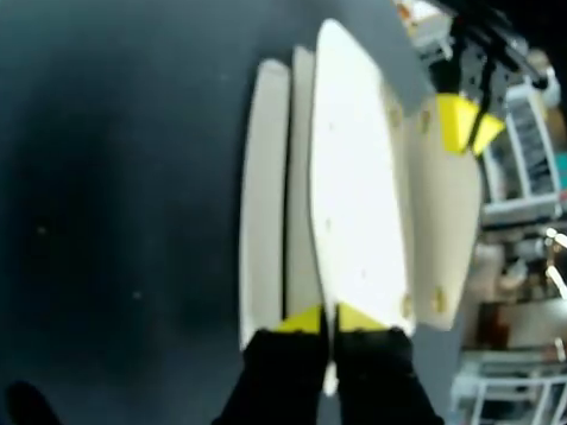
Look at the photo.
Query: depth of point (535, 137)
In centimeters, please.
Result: ~145.4 cm
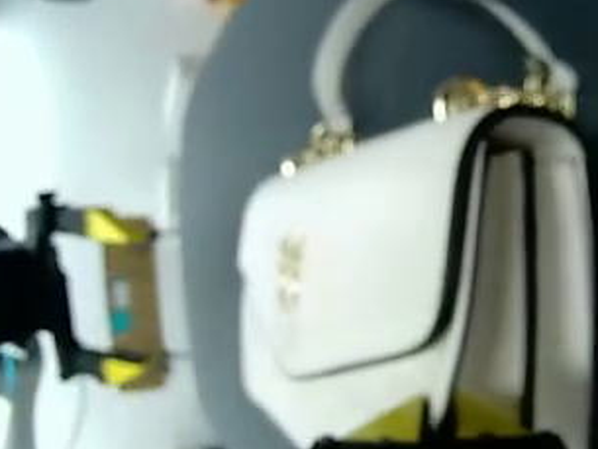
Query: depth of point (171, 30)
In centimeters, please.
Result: ~274.7 cm
